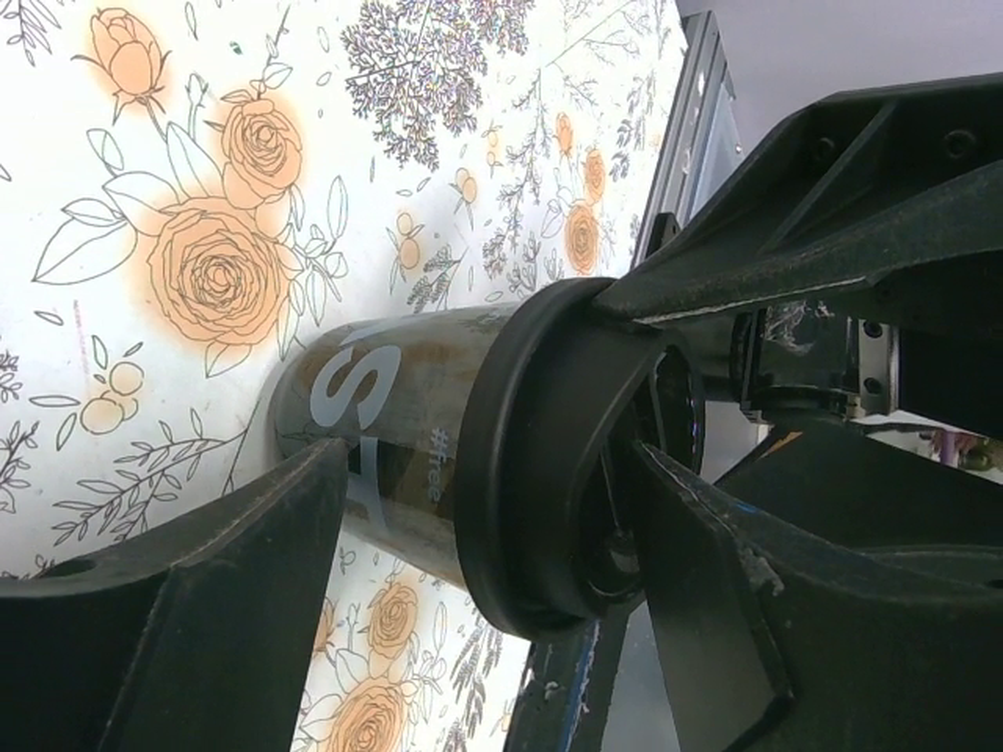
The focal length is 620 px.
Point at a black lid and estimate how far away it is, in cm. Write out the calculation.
Pixel: (569, 384)
Edge pixels: (496, 625), (630, 325)
Size in the image = √((630 - 496)² + (625 - 325)²) = 329 px
True size ≈ 7.0 cm
Depth = focal length × true size / size in the image = 620 × 7.0 / 329 = 13.2 cm
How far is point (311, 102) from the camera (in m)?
0.192
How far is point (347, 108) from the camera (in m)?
0.204
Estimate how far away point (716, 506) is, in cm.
10.0
